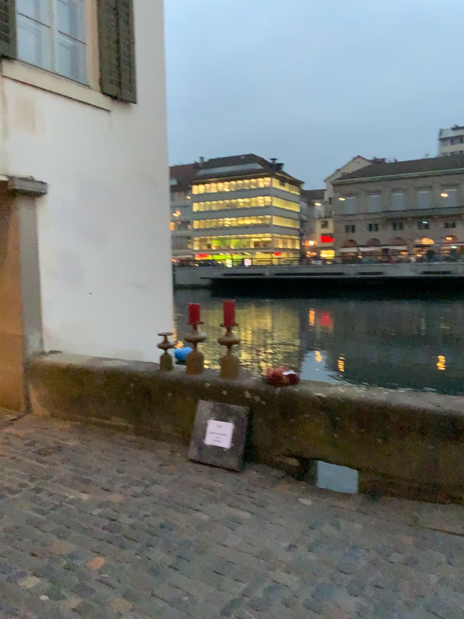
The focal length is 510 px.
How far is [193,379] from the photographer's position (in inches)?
163

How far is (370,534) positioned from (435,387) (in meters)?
1.19

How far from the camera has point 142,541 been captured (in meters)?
2.66

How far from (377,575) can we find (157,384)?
237 centimetres

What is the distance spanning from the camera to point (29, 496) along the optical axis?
3.20 metres

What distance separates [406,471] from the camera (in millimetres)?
3246

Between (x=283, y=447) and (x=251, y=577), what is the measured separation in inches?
54.3

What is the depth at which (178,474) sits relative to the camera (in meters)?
3.61

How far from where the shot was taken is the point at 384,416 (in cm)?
329

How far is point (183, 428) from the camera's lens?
411cm

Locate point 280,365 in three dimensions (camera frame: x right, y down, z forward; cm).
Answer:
(38, 48, 393)

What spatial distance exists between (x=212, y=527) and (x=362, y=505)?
3.14 feet

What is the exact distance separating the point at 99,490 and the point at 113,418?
1.22 m

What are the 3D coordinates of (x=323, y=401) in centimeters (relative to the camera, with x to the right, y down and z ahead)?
(64, 68, 351)

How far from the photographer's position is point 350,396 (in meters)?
3.49

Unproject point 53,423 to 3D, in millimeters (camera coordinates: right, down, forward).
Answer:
(-1613, 1092, 4641)

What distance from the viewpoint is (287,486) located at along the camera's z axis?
11.3 feet
